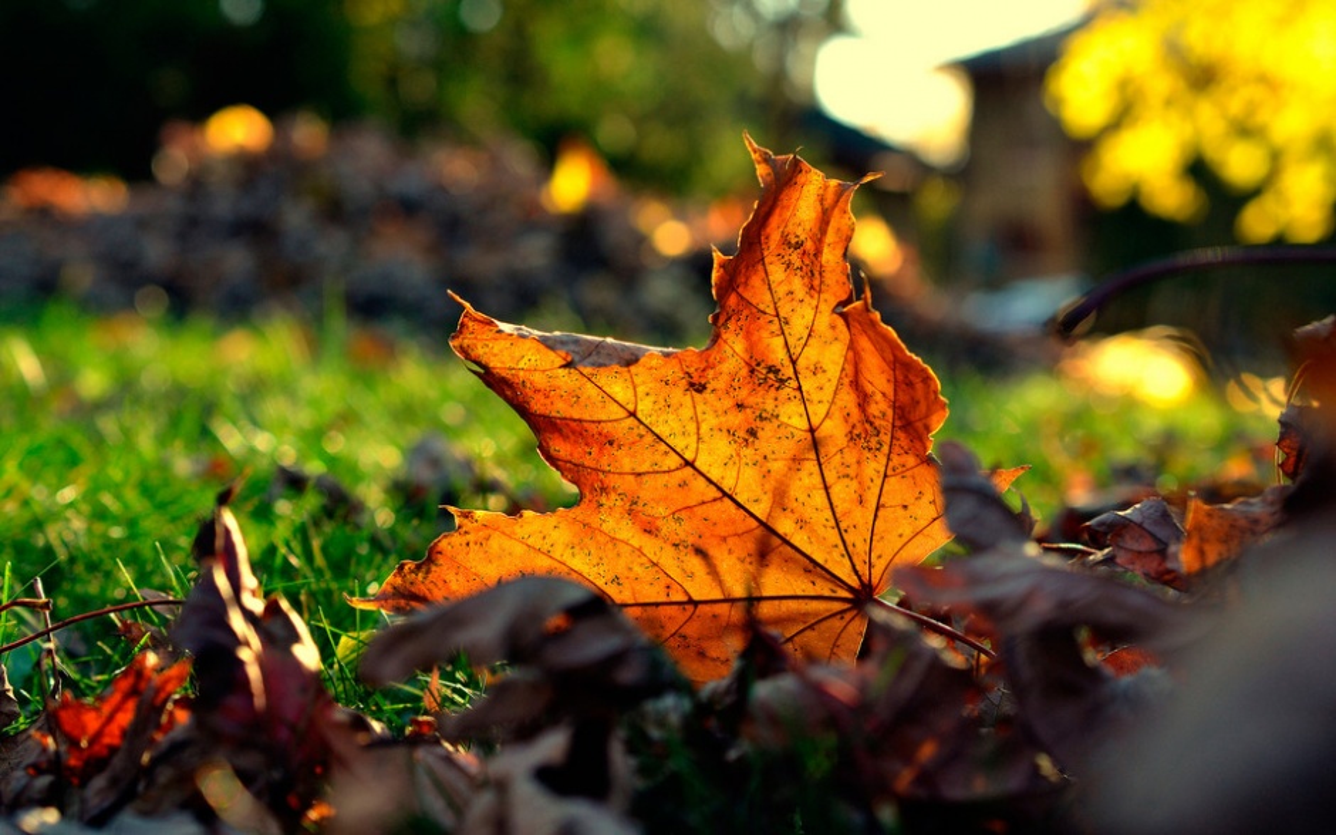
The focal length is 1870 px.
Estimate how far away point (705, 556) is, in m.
0.33
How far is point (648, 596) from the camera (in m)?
0.33
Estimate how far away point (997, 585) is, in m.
0.27
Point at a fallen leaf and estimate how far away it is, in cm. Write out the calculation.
Location: (719, 451)
Edge pixels: (365, 605), (907, 353)
Apparent span = sqrt((907 - 365)^2 + (605 - 353)^2) = 598 px
Physical span ≈ 10.6 cm
Distance = focal length * physical span / apparent span = 1870 * 10.6 / 598 = 33.1 cm
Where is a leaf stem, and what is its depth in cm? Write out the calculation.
Location: (938, 628)
Edge pixels: (873, 598), (997, 656)
Apparent span = sqrt((997 - 873)^2 + (656 - 598)^2) = 137 px
Physical span ≈ 2.4 cm
Distance = focal length * physical span / apparent span = 1870 * 2.4 / 137 = 32.8 cm
